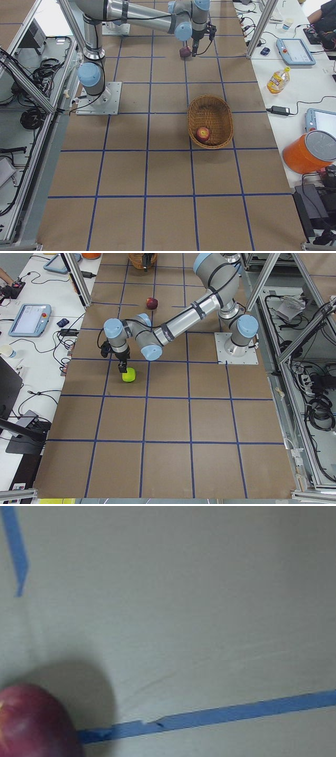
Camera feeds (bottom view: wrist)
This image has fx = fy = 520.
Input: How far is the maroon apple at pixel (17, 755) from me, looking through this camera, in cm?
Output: 29 cm.
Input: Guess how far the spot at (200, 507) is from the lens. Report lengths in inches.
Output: 12 in.
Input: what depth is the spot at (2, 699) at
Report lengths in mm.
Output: 307 mm.
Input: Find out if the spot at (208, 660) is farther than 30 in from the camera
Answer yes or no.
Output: No.
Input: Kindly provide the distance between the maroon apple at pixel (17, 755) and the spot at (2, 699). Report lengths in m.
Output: 0.04 m.
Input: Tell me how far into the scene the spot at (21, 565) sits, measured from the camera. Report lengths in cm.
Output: 33 cm.
